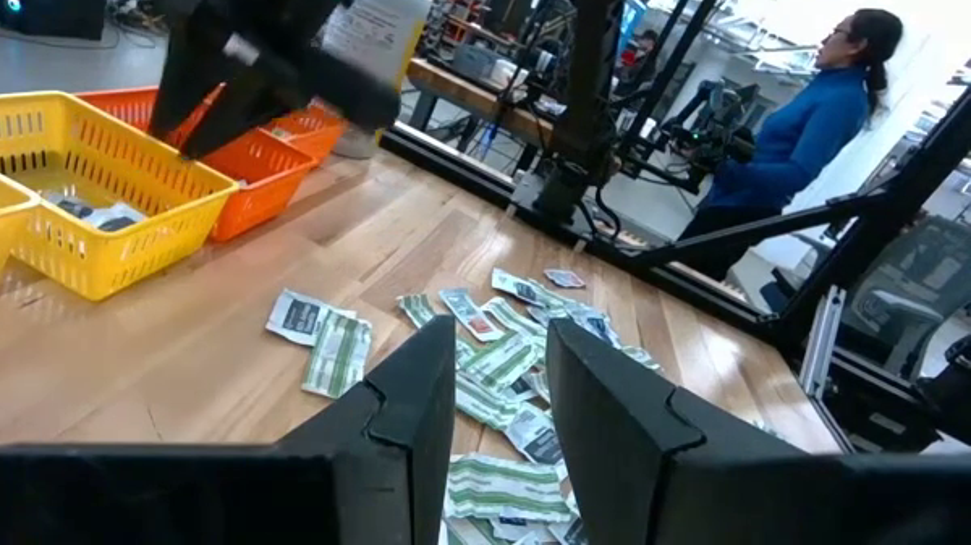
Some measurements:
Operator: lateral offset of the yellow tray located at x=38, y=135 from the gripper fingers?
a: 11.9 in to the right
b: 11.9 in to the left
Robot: b
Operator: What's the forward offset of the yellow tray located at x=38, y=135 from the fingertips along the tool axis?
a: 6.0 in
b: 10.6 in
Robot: b
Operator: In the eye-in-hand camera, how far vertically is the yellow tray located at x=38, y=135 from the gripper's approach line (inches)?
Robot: 0.6 in up
